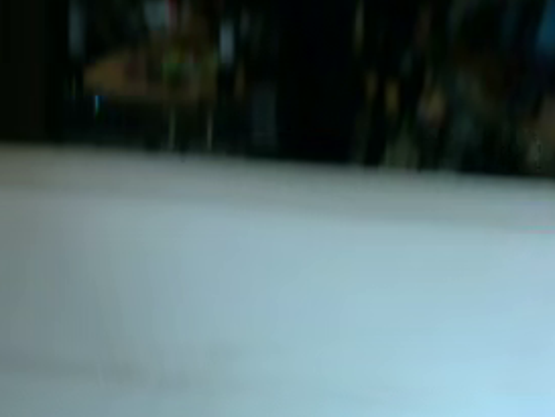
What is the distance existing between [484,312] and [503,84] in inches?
9.56

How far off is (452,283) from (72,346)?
439mm

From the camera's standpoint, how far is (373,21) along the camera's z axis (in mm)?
688

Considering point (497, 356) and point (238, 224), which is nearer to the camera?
point (238, 224)

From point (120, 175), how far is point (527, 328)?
47.2cm

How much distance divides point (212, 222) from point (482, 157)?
30.1 centimetres

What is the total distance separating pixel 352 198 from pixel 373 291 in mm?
108

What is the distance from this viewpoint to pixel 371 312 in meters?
0.735

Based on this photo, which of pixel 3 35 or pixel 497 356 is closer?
pixel 3 35

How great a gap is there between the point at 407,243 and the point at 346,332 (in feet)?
0.411

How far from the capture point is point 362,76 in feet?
2.320

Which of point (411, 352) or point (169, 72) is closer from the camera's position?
point (169, 72)

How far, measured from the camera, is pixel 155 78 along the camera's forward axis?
27.92 inches

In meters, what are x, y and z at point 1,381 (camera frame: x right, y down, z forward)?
(-0.340, 0.212, 0.777)

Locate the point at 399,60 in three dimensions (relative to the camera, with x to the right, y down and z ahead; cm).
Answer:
(12.4, -15.3, 70.1)

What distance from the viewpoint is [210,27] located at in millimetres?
691

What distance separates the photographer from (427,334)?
0.745 metres

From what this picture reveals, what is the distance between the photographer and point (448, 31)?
69.2cm

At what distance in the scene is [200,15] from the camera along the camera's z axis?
2.253ft

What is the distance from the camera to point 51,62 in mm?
703

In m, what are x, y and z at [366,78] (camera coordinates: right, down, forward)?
(0.091, -0.136, 0.708)
